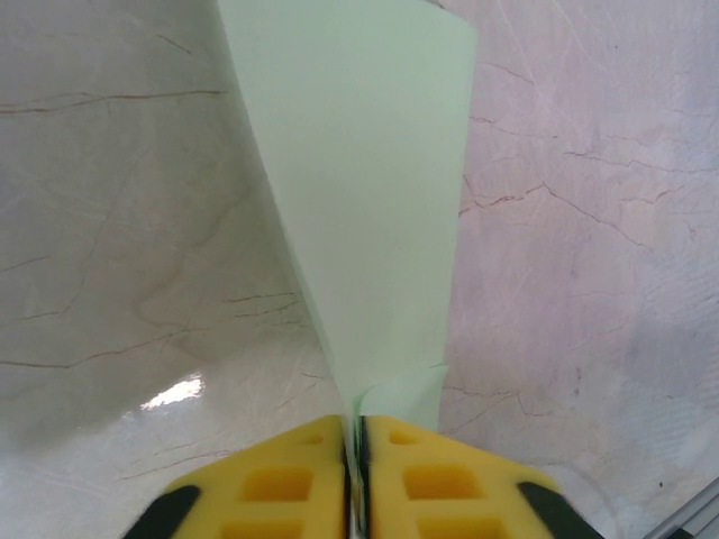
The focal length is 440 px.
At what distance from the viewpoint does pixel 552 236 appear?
6.82 inches

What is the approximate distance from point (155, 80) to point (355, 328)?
8.1cm

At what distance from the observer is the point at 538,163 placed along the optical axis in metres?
0.16

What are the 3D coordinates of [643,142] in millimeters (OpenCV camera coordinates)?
(129, -57, 194)

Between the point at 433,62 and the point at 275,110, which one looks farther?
the point at 433,62

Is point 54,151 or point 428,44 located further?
point 428,44

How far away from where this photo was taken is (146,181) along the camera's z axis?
0.302ft

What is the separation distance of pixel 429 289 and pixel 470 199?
32 mm

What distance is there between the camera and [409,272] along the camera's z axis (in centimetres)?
13.7

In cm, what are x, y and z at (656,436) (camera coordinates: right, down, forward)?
(19.9, 10.8, 28.6)

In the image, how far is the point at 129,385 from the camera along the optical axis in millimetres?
100

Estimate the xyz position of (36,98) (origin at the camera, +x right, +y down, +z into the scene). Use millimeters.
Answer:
(-58, -31, 79)

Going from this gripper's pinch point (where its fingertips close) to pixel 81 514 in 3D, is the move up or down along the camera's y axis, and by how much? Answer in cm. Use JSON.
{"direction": "down", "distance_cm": 2.1}

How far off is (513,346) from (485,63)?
0.11 metres

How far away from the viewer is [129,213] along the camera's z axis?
92 mm

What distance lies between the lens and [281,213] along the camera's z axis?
110 mm

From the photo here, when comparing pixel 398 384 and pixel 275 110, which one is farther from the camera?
pixel 398 384

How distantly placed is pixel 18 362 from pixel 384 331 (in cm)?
9.1

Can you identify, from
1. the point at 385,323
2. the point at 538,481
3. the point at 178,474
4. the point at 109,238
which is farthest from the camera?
the point at 385,323

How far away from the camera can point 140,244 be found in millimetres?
94

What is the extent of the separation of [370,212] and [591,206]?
112mm

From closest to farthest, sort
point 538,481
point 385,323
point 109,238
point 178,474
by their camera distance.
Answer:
point 538,481 < point 109,238 < point 178,474 < point 385,323

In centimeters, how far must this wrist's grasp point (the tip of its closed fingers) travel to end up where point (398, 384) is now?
5.5

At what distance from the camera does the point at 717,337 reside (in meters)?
0.30

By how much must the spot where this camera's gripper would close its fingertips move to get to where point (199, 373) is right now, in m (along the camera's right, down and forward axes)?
(-0.039, -0.010, 0.015)

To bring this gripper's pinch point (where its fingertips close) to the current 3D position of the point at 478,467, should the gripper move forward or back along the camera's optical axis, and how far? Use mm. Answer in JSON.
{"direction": "back", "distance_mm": 26}

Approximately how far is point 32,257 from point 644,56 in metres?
0.22
